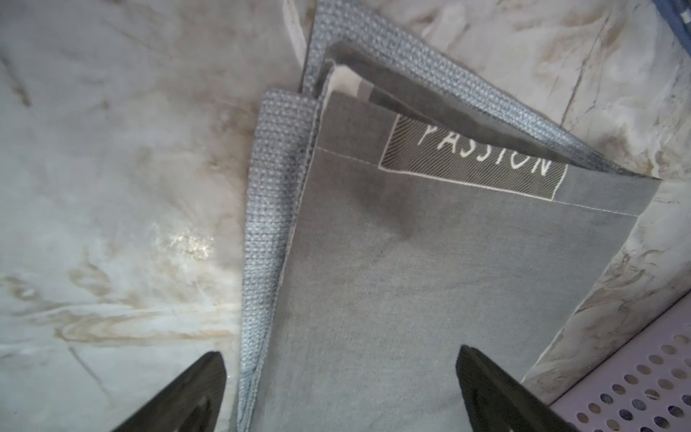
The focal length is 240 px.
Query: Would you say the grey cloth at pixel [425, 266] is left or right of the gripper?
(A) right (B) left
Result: (A)
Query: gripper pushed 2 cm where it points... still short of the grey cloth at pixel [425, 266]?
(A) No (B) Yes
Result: (B)
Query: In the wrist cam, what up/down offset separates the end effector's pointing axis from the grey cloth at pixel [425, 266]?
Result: 0.6 cm up
